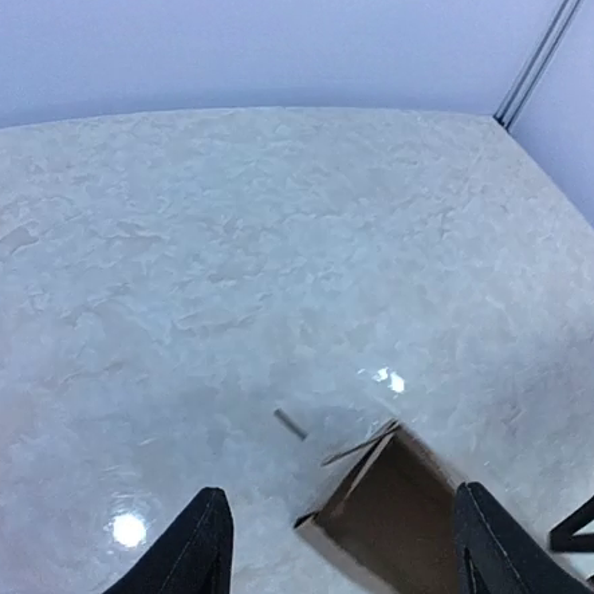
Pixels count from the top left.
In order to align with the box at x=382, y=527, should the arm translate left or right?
Confirmed: right.
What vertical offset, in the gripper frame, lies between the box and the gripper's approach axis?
Just 17.9 cm down.
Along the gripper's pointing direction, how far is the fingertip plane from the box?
About 11.1 cm, forward only.
